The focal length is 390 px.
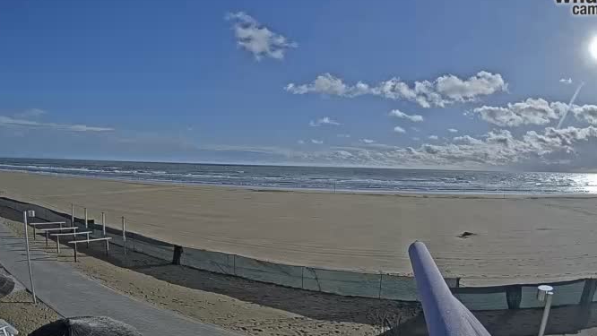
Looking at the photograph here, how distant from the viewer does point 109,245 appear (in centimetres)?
1504

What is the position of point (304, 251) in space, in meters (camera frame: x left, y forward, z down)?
(-0.24, 15.49, 3.36)

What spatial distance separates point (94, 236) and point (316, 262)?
897 cm

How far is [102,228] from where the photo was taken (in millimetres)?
15532

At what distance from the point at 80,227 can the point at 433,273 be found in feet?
55.2

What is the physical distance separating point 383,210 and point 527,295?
63.9 ft

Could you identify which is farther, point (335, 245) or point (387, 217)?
point (387, 217)

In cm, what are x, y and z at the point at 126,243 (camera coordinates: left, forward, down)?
(634, 1432, 279)

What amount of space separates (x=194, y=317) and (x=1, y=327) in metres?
3.52

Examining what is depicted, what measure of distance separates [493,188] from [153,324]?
2298 inches

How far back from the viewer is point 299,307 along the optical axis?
9.41 meters

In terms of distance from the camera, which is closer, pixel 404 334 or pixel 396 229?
pixel 404 334

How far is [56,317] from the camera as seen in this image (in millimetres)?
8202

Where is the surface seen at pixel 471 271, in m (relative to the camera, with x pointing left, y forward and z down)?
(-5.92, 13.14, 3.53)

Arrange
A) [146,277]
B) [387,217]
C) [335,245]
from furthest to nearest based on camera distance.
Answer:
[387,217] → [335,245] → [146,277]

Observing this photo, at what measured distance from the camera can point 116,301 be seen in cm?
916

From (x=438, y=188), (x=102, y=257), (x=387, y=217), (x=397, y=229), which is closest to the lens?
(x=102, y=257)

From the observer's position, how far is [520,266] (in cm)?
1384

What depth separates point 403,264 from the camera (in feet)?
45.1

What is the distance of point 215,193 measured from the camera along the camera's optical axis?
3938cm

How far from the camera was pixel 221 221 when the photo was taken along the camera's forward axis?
22416 mm

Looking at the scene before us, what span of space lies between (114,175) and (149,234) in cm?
6100

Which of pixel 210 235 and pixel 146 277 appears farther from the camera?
pixel 210 235
